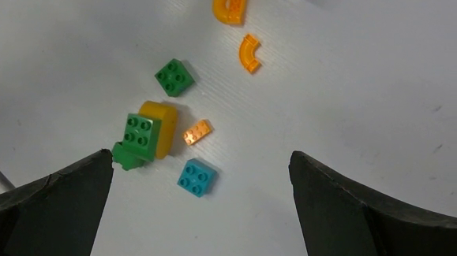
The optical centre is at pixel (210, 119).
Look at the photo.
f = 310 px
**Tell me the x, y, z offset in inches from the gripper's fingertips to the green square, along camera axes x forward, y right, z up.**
[7.9, -1.4, 2.6]

